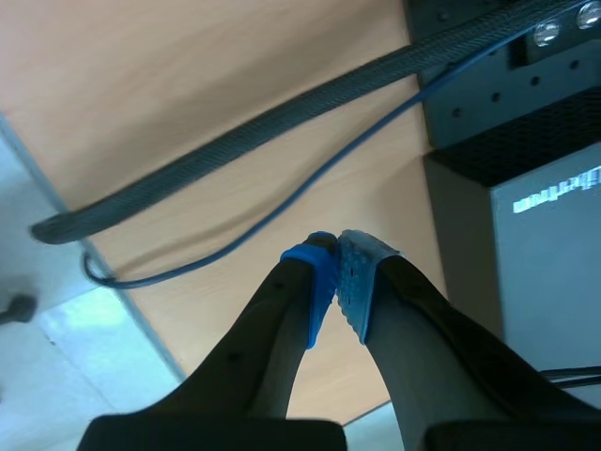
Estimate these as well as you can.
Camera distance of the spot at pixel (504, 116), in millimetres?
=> 257 millimetres.
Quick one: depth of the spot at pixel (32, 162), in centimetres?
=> Estimated at 21.4 centimetres.
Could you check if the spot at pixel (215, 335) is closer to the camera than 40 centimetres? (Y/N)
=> Y
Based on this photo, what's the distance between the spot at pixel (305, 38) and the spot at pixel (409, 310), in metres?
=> That's roughly 0.189 metres.
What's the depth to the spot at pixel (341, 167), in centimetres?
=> 25.6 centimetres from the camera.
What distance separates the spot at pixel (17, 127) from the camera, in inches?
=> I'd say 8.1 inches.
